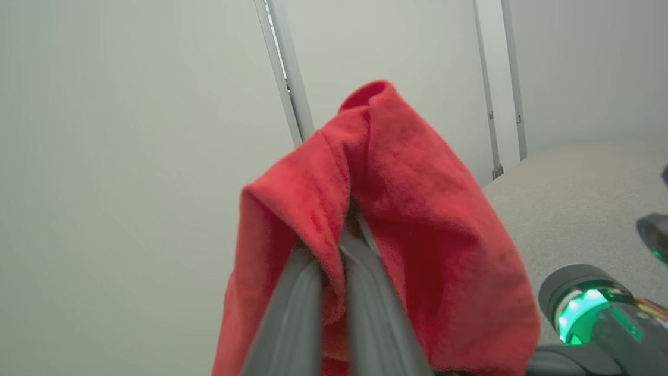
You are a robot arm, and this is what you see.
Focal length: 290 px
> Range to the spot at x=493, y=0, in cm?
Looks like 108.8 centimetres.
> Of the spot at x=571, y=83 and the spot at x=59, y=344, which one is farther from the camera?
The spot at x=571, y=83 sits farther back.
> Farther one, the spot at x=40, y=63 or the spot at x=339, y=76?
The farther one is the spot at x=339, y=76.
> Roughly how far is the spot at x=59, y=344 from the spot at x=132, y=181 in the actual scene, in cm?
About 31.0 centimetres apart.
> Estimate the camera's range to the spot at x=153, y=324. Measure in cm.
Roughly 59.1 centimetres.
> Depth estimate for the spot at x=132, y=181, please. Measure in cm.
The camera is 55.5 centimetres from the spot at x=132, y=181.
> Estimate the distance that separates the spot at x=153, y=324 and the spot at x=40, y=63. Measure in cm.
~51.2 centimetres
